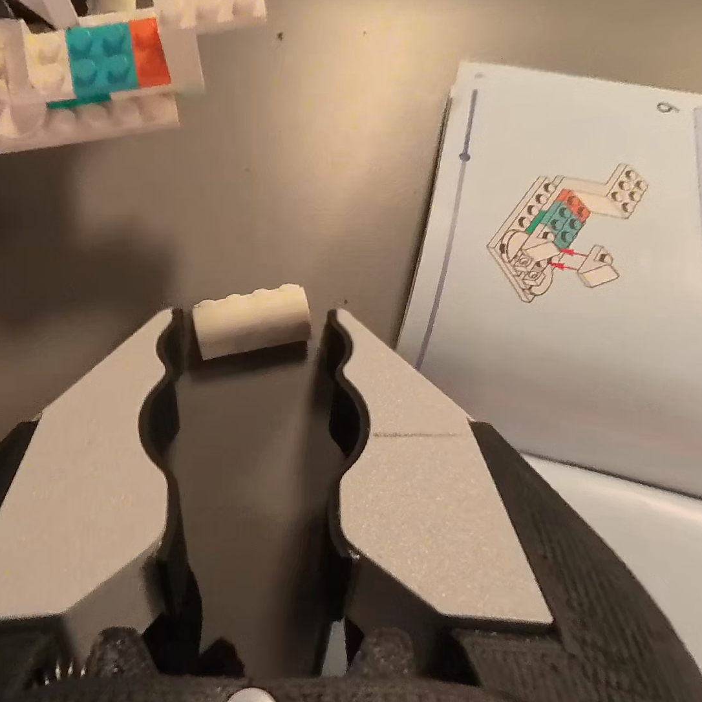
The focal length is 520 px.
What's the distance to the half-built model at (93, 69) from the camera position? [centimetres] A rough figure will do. Looks like 12 centimetres.
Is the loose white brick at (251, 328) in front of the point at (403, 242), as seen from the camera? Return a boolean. True
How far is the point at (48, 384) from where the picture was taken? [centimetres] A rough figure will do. 14 centimetres from the camera.
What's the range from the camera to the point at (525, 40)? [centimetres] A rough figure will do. 20 centimetres, roughly.
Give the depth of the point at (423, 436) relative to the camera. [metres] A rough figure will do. The camera is 0.09 metres from the point at (423, 436).
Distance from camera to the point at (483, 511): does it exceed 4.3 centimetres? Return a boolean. True
